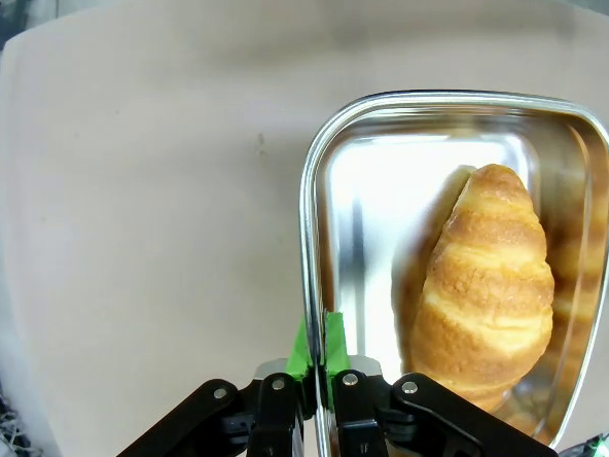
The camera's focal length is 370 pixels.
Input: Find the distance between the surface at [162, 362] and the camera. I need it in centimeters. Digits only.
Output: 34.7
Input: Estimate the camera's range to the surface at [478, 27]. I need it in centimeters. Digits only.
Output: 31.4
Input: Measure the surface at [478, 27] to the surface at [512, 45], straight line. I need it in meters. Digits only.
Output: 0.043
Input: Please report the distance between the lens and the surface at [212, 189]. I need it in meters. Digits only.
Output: 0.329
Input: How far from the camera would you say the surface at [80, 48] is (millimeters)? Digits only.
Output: 310
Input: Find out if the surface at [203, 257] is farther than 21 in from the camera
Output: no
